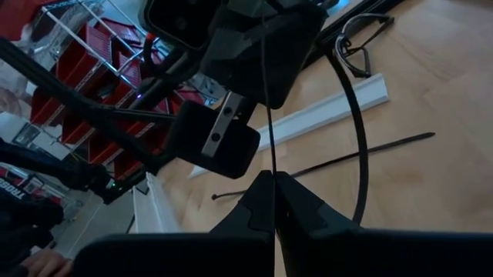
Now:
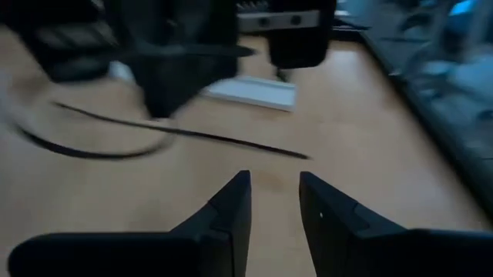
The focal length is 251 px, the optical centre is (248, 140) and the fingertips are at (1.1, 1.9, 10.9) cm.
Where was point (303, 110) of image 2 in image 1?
[400, 92]
